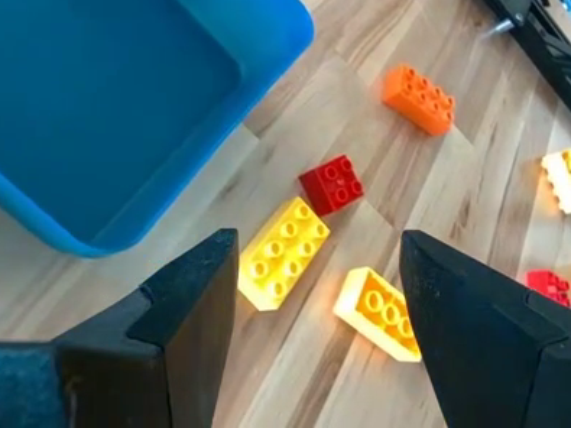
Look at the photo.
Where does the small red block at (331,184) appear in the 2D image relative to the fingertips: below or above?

Above

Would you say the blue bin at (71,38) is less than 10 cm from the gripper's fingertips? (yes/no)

No

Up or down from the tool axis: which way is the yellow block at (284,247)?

Down

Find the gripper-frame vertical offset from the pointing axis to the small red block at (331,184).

Down 6 cm

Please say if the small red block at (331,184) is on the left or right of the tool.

Right

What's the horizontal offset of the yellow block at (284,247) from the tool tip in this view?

Left 1 cm

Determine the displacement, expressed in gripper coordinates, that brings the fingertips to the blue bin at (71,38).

Left 13 cm / up 4 cm / forward 17 cm

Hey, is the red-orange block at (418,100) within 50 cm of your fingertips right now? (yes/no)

Yes

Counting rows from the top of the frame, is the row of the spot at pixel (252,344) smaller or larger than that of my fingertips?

Larger

